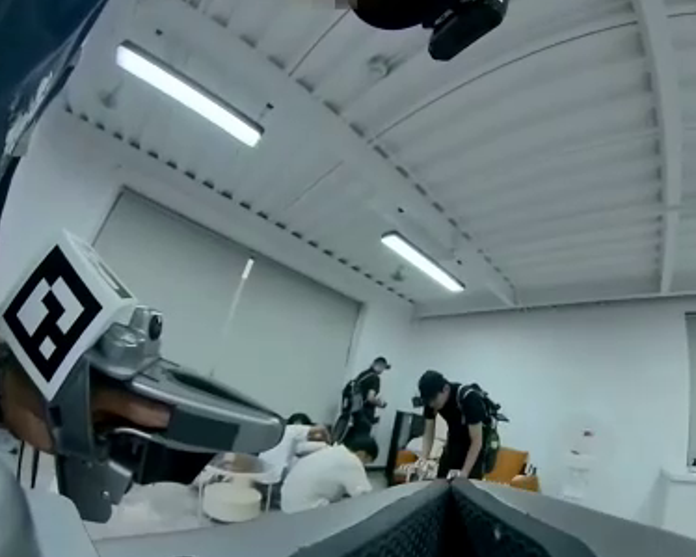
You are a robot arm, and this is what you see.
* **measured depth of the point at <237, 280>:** 3709 mm
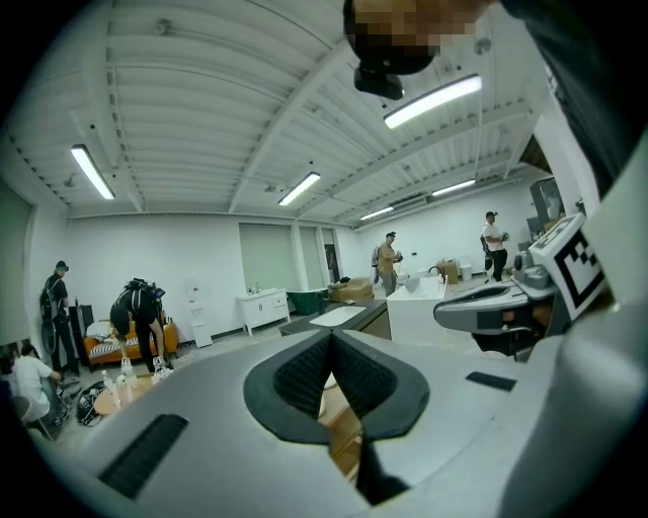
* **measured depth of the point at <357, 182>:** 2829 mm
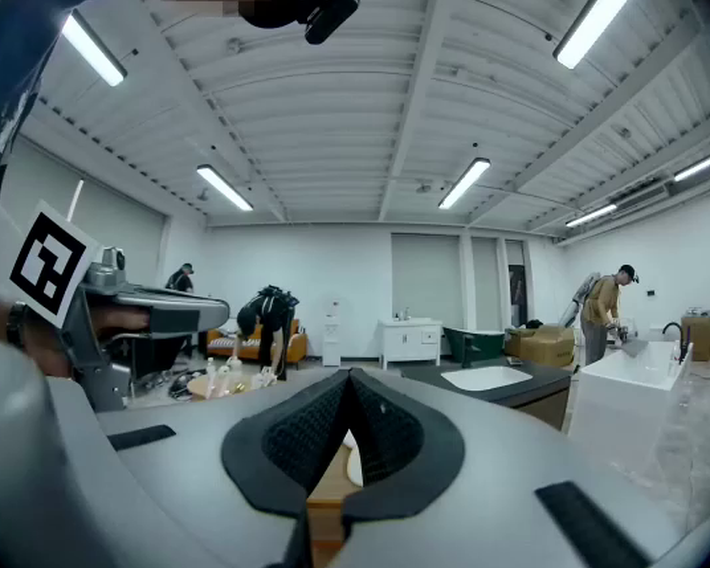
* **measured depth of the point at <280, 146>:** 1961 mm
